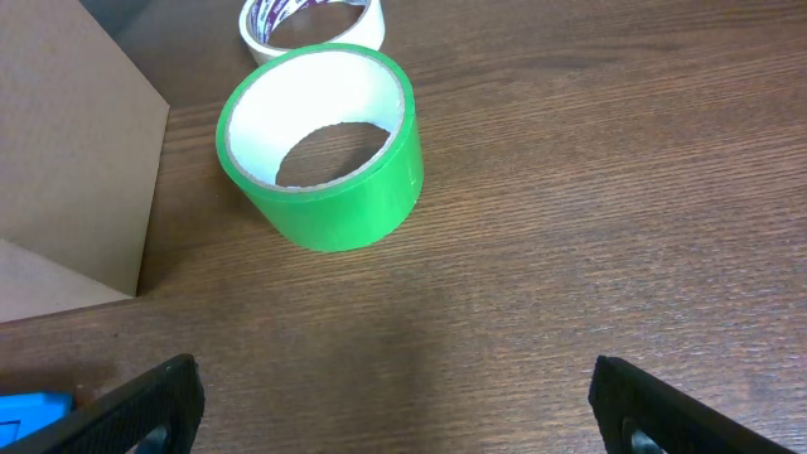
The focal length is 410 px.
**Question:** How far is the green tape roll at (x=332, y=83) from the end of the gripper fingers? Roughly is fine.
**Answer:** 0.17 m.

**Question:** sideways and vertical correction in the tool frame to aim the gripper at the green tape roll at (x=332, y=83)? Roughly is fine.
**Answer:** 0.04 m left and 0.05 m up.

